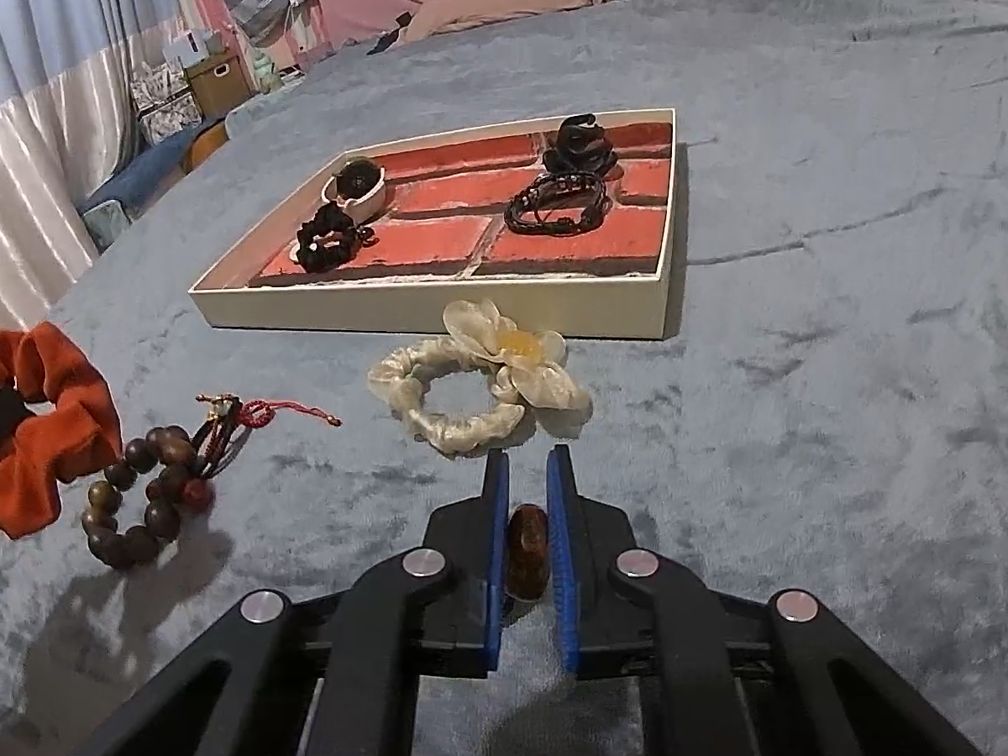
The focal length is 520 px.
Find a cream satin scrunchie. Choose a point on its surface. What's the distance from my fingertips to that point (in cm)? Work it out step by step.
Where the fingertips would meet: pixel (526, 478), depth ≈ 12.9 cm
Cream satin scrunchie: pixel (522, 364), depth ≈ 20.7 cm
Forward = object depth - fingertip depth = 20.7 - 12.9 = 7.8 cm
Right of the fingertips ≈ -0.1 cm
Down from the fingertips ≈ -2.5 cm
Total distance = sqrt(forward^2 + right^2 + down^2) = sqrt(7.8^2 + (-0.1)^2 + (-2.5)^2) = 8.2 cm
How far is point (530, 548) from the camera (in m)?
0.12
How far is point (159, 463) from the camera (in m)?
0.25
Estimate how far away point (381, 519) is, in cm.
19.3
